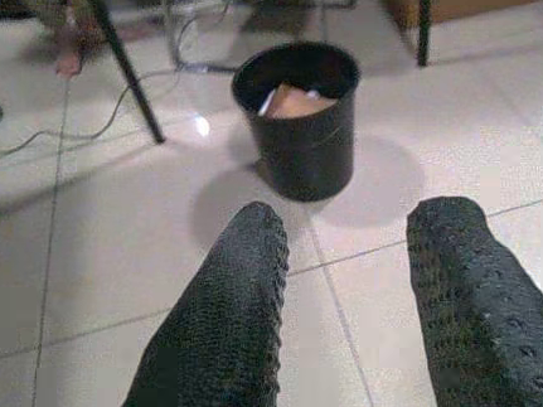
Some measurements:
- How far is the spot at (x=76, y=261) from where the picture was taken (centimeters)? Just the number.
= 106.3
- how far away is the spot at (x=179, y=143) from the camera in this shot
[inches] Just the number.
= 48.9
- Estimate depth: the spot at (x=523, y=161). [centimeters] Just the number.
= 101.5
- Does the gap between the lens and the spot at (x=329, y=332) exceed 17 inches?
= Yes.
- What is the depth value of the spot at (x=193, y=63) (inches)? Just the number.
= 56.6
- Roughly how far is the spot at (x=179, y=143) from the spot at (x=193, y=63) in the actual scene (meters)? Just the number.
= 0.313
